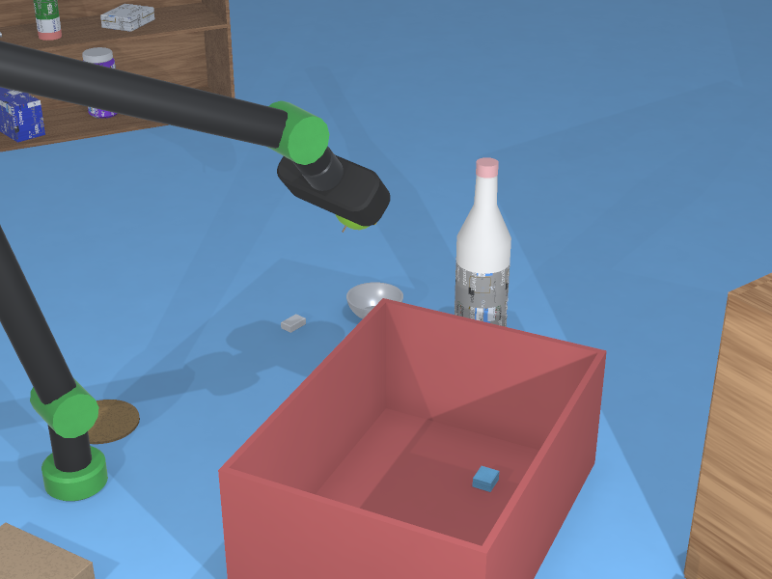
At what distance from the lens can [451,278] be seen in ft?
6.50

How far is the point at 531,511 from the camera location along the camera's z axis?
1.29 meters

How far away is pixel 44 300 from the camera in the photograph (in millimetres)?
1920

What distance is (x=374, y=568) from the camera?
1234 mm

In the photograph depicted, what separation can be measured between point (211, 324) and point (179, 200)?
460mm

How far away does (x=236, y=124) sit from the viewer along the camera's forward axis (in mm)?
1365

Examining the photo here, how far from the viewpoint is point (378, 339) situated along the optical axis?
1.58 metres

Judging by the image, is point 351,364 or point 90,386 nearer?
point 351,364

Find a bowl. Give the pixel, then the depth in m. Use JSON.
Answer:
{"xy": [371, 295], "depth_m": 1.901}

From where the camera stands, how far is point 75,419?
1.44 metres

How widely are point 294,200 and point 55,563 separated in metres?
1.04

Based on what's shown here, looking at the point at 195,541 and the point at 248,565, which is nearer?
the point at 248,565

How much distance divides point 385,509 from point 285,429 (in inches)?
7.17

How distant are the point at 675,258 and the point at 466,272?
51.4 cm

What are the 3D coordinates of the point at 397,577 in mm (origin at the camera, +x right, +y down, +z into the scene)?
(11, 290, 1225)

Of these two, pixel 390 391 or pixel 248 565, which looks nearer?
pixel 248 565

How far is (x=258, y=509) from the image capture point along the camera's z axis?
127.0 centimetres

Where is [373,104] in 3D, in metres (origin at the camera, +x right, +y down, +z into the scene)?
(-0.026, -0.406, 2.671)
